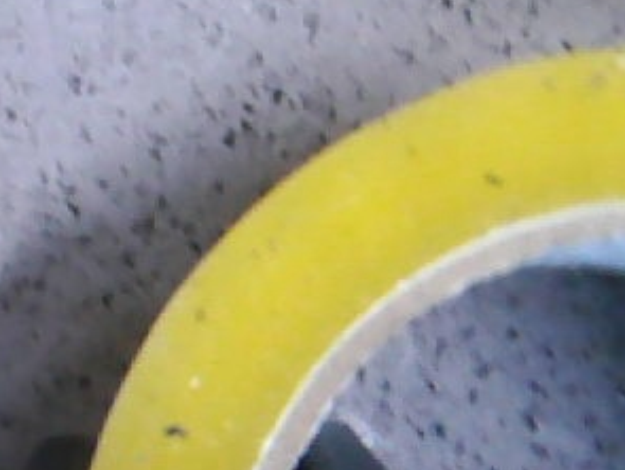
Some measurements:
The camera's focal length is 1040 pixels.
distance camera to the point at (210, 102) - 6.0 inches
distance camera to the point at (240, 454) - 3.7 inches
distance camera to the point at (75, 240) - 5.9 inches
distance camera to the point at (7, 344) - 5.9 inches
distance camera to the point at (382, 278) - 3.8 inches
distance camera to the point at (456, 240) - 3.9 inches
